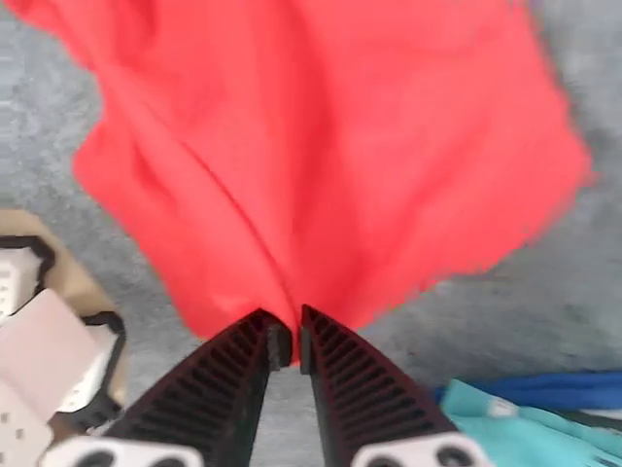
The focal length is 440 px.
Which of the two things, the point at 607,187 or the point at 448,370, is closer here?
the point at 607,187

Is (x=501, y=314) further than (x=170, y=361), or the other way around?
(x=170, y=361)

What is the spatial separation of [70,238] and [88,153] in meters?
0.053

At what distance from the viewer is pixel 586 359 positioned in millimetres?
229

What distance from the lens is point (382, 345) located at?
0.236 m

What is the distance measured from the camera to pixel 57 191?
0.688 ft

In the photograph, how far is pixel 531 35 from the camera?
16.6cm

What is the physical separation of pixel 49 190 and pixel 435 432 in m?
0.206

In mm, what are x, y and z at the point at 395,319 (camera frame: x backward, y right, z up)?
(-228, 39, -44)

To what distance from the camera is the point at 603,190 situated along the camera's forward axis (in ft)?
0.624

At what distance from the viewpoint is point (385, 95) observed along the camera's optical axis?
0.553ft

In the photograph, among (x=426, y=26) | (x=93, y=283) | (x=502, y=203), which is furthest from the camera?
(x=93, y=283)

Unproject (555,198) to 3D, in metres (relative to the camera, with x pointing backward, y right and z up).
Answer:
(-0.186, 0.099, 0.015)

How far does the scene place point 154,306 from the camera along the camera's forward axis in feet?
0.775

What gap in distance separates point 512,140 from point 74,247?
0.210m

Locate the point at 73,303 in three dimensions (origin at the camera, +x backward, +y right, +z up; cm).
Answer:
(-24.0, -13.5, -3.8)

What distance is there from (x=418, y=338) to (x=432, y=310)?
1.9 centimetres

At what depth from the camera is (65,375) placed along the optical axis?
200 millimetres

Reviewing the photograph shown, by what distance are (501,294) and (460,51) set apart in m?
0.117

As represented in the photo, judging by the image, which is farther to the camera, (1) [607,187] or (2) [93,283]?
(2) [93,283]

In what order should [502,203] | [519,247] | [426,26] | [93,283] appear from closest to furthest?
1. [426,26]
2. [502,203]
3. [519,247]
4. [93,283]

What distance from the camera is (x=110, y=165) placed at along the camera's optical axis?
187 mm

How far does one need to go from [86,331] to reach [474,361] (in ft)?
0.665
